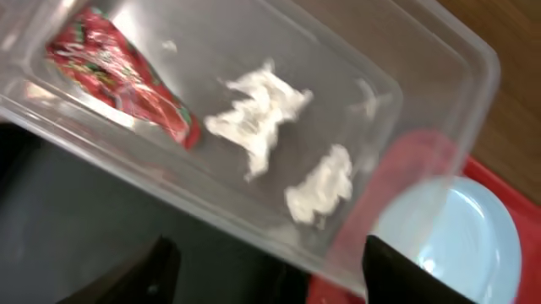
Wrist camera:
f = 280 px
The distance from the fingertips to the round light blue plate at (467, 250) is 30.5 centimeters.
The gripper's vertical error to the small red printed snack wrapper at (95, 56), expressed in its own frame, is 4.6 centimeters up.
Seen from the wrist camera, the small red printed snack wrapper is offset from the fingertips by 14.2 centimeters left.
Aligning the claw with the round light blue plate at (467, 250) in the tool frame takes 21.6 centimeters right and 15.5 centimeters down.
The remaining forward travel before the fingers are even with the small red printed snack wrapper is 16.2 centimeters.
